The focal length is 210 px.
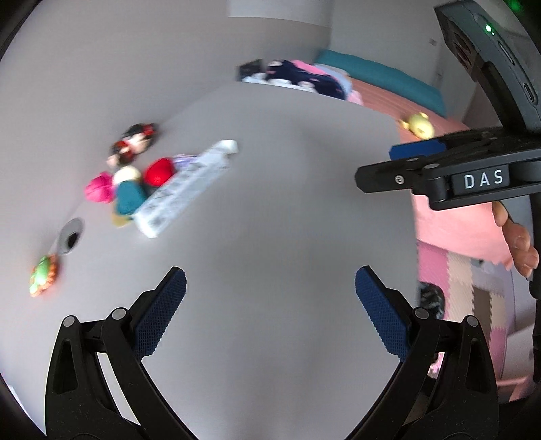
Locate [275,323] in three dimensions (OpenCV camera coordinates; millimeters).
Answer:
(3, 95, 170)

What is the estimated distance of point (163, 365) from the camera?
13.6 cm

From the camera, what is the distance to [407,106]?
1272 millimetres

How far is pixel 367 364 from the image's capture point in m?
0.143

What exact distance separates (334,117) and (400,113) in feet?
3.887

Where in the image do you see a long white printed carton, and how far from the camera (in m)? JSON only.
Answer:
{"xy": [184, 189], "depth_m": 0.231}

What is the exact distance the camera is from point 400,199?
0.268 metres

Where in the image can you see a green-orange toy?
[42,276]

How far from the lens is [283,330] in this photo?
166 millimetres

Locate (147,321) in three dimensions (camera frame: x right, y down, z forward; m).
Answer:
(-0.050, 0.042, 0.066)

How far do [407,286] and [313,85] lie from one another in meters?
0.679

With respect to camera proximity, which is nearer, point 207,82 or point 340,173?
point 340,173

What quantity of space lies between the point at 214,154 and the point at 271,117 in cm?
18.4

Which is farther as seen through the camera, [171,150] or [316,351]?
[171,150]

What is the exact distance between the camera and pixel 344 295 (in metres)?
0.187

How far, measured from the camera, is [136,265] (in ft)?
0.636

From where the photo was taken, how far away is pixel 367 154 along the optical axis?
0.327m

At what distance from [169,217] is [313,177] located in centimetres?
19.6

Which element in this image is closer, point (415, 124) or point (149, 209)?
point (149, 209)
